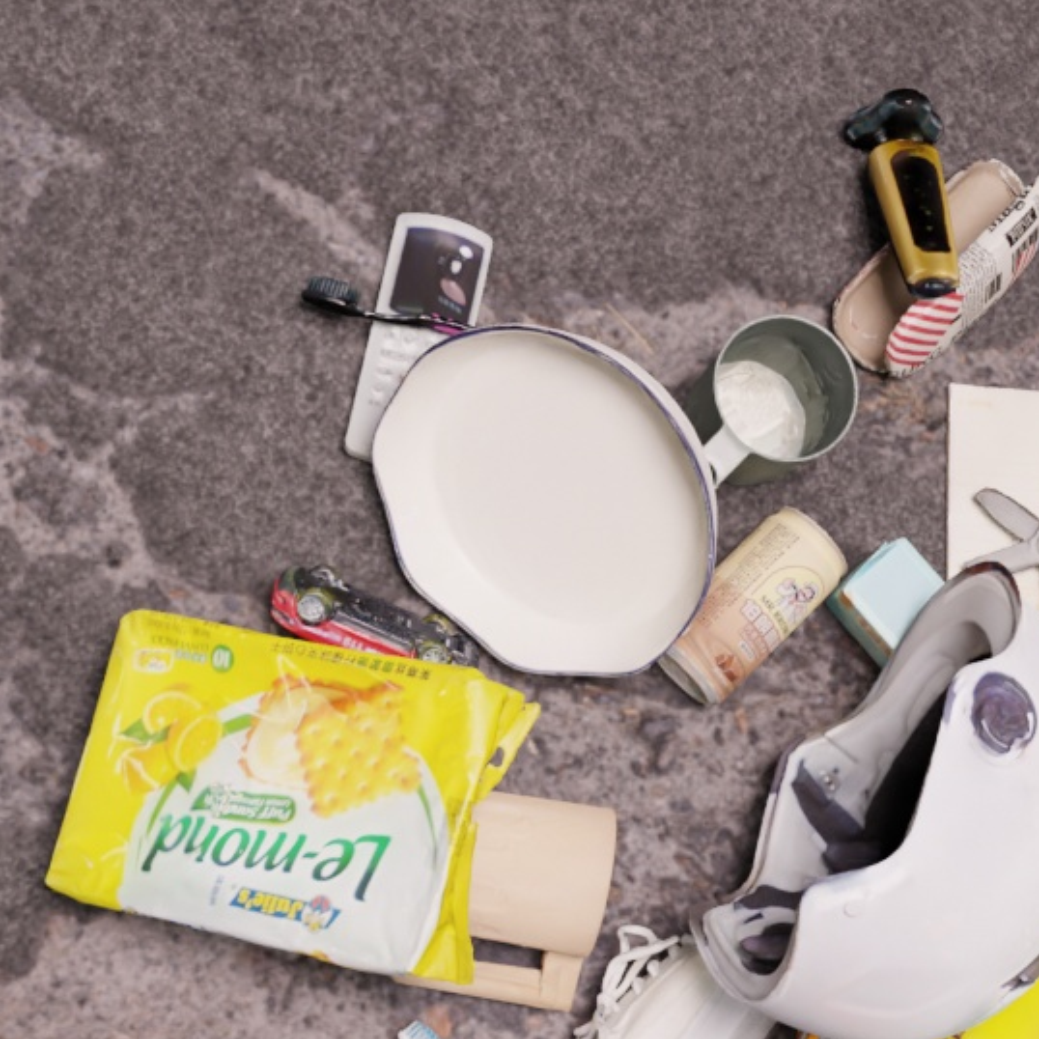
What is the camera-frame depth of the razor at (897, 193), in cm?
105.6
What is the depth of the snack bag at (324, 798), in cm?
92.4
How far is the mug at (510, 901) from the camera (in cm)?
98.5
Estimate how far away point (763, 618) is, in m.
1.01
